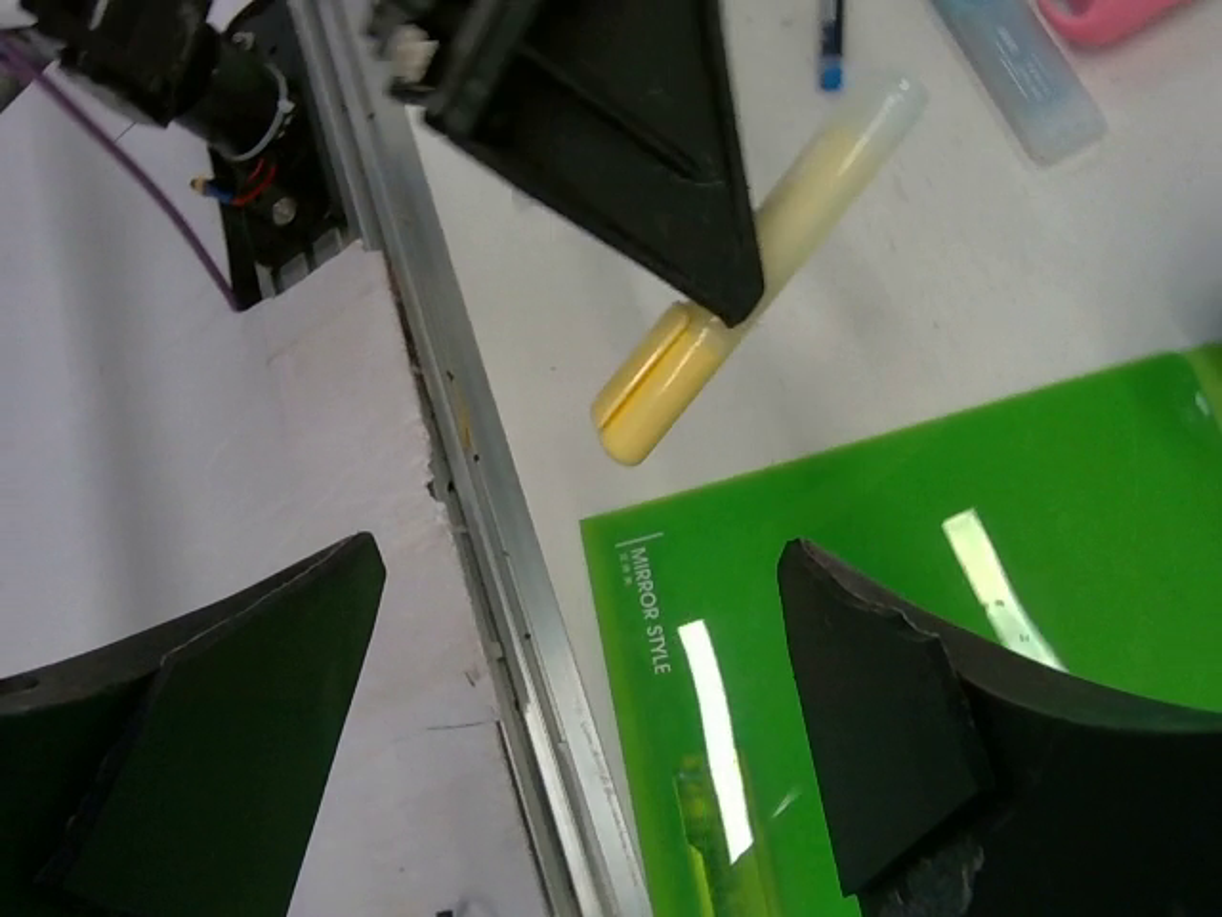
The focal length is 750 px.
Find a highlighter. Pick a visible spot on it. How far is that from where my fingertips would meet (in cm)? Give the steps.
Where the fingertips would meet: pixel (579, 553), depth ≈ 14.9 cm
Highlighter: pixel (659, 381), depth ≈ 19.7 cm
Forward = object depth - fingertip depth = 19.7 - 14.9 = 4.8 cm
Right of the fingertips ≈ 1.9 cm
Down from the fingertips ≈ -4.0 cm
Distance = sqrt(forward^2 + right^2 + down^2) = sqrt(4.8^2 + 1.9^2 + (-4.0)^2) = 6.5 cm
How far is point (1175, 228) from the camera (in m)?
0.26
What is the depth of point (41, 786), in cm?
6.0
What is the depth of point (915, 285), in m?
0.30
